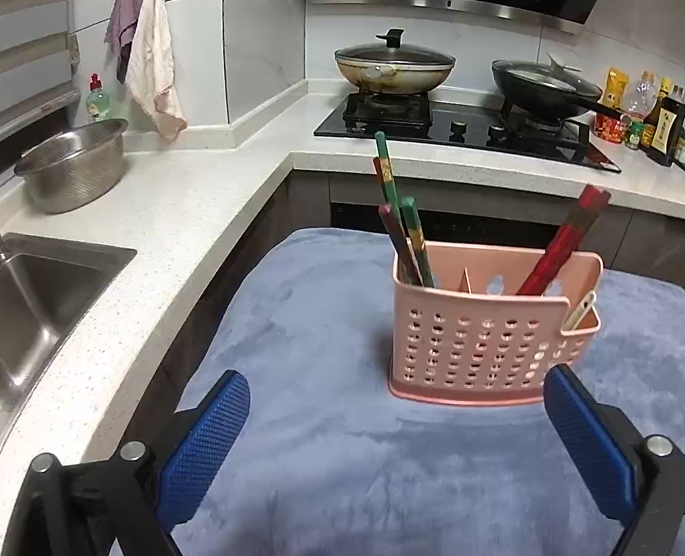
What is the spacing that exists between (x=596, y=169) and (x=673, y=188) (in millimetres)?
267

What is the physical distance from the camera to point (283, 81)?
100.5 cm

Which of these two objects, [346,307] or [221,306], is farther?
[221,306]

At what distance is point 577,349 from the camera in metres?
0.288

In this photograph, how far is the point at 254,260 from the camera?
643 mm

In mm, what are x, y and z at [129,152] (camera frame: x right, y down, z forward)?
(-552, -304, 805)

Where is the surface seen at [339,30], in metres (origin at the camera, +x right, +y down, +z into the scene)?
(-0.036, -0.821, 1.055)

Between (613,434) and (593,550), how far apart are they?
0.271m

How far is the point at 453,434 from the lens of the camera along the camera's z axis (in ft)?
1.031

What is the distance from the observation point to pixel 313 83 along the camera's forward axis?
3.887ft

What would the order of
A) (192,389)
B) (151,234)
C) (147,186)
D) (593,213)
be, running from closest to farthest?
1. (593,213)
2. (192,389)
3. (151,234)
4. (147,186)

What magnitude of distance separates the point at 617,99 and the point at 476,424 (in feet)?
4.187

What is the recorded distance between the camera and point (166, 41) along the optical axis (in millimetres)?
605

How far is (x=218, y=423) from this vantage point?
0.096 metres

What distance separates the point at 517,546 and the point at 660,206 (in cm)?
82.6

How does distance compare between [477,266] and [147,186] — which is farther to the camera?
[147,186]

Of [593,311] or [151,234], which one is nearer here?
[593,311]

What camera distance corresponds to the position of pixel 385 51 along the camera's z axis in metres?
0.815

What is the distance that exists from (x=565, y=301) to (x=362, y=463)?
21.6 cm

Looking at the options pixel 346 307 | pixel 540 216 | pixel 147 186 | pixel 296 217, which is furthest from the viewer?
pixel 296 217

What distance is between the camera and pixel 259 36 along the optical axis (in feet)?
2.525

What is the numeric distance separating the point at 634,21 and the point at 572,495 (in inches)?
56.78

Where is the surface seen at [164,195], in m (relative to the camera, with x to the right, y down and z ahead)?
(-0.321, -0.141, 0.604)
